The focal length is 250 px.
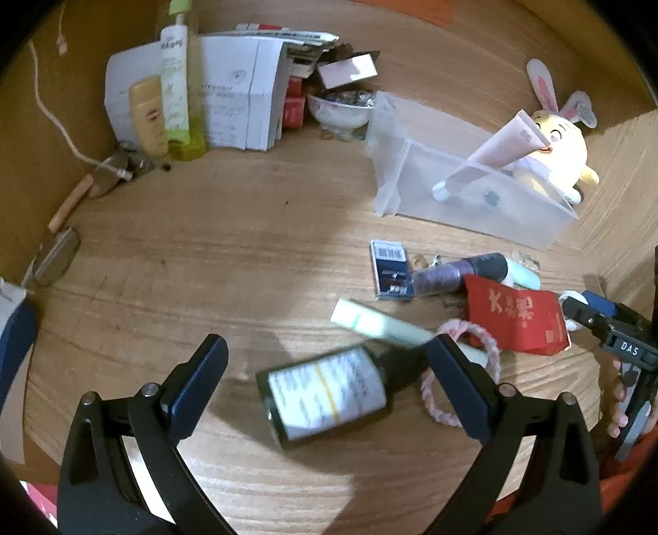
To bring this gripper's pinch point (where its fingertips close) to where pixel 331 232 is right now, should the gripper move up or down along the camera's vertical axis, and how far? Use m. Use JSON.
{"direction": "up", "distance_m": 0.061}

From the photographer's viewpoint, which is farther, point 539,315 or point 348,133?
point 348,133

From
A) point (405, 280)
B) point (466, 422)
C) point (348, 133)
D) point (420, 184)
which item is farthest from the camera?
point (348, 133)

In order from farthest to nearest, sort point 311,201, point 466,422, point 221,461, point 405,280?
point 311,201, point 405,280, point 221,461, point 466,422

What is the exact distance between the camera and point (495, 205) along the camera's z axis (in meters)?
0.20

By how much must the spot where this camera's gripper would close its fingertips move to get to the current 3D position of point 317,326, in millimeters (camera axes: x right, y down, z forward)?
(-6, 1, 19)

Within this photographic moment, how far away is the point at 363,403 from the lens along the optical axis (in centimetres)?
10.0

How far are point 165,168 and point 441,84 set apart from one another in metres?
0.43

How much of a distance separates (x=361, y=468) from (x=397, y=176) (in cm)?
20.1

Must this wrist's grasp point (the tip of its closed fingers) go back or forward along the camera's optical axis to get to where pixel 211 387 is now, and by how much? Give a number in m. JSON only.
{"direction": "back", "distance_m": 0.046}

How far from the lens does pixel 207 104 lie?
0.21 meters

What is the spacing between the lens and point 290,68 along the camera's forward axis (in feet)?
0.73

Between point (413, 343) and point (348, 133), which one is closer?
point (413, 343)

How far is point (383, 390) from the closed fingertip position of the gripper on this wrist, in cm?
4.3

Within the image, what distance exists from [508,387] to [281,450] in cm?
10.7

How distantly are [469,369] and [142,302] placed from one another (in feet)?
0.61

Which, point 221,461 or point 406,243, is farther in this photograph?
point 406,243

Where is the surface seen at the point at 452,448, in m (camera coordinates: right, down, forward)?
(0.074, 0.109, 0.109)

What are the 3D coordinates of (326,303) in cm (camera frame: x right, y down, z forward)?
(-0.2, 2.4, 16.0)

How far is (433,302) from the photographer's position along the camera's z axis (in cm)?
17.3

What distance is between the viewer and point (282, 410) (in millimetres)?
95

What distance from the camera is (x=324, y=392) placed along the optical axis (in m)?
0.10

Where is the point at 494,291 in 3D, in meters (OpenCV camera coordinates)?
(0.124, 0.019, 0.160)

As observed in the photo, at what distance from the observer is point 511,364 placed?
148mm

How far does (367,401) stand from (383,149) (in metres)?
0.22

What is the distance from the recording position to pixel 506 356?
152mm

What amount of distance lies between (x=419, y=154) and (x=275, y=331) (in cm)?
16.0
